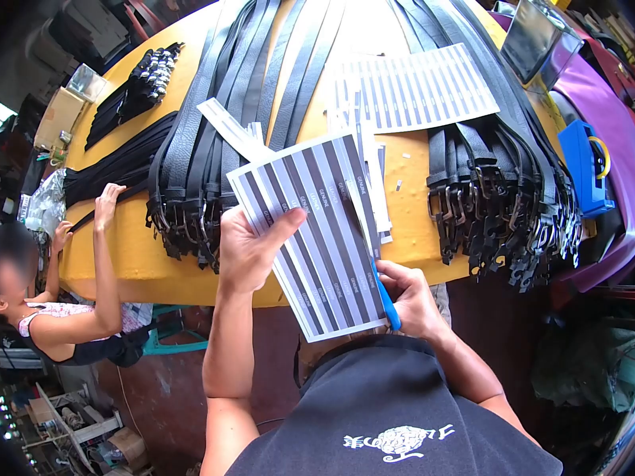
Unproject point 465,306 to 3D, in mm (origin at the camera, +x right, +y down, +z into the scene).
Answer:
(765, 352, 1067)

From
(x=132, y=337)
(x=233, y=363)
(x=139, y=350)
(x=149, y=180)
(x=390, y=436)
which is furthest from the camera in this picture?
(x=139, y=350)

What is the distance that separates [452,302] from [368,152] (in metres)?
1.038

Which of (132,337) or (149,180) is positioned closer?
(149,180)

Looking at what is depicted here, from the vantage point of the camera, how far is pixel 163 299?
0.516 meters

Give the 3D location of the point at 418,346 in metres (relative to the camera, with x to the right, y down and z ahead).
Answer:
(0.195, 0.213, 0.415)

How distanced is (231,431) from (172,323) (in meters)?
1.453

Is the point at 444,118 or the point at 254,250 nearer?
the point at 254,250

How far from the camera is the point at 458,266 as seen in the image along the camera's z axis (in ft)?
1.239

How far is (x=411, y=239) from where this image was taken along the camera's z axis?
376 mm

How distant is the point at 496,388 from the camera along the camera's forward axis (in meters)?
0.257

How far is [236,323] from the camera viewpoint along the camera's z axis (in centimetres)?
25.7

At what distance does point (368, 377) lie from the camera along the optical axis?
35.7 cm

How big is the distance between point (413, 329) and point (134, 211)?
2.286ft

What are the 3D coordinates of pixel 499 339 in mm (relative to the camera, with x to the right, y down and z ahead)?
(1090, 606, 1076)

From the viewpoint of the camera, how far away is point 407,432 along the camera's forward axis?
205 millimetres

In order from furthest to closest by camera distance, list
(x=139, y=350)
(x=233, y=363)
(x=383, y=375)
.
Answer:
(x=139, y=350) > (x=383, y=375) > (x=233, y=363)

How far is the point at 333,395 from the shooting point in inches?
12.87

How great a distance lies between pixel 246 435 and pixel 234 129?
51.7cm

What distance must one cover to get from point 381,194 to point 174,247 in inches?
16.47

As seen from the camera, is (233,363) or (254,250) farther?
(233,363)

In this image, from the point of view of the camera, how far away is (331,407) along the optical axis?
291 millimetres

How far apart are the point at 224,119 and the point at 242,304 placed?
380mm
